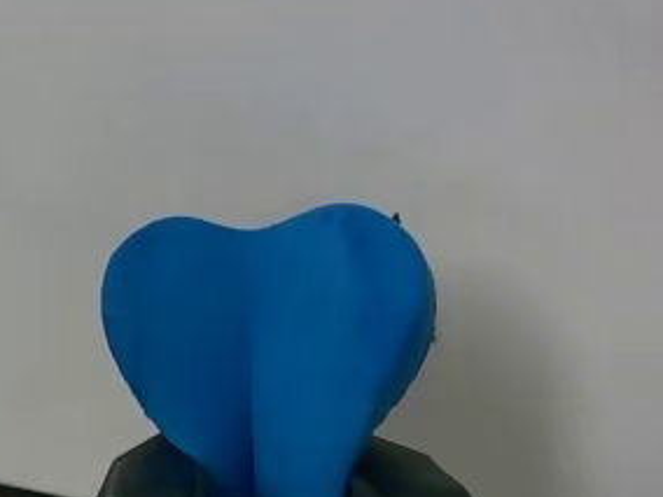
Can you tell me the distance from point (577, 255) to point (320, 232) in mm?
42

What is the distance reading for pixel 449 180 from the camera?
0.12 metres

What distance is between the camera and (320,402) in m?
0.08

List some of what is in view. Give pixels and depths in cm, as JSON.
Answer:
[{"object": "blue eraser", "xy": [271, 348], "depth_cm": 8.7}]

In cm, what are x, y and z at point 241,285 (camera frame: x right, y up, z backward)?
(-0.9, -0.4, -9.2)

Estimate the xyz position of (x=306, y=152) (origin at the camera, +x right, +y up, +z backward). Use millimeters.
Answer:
(-3, 12, -118)

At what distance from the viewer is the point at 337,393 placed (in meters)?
0.08

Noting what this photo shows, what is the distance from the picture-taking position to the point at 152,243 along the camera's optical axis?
9.5cm

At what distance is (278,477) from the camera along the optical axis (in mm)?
81

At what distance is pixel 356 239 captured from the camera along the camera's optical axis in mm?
94

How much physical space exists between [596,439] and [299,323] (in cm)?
6.8

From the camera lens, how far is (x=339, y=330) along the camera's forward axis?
8.7 centimetres

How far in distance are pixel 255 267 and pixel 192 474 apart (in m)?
0.02

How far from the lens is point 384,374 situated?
3.39 inches
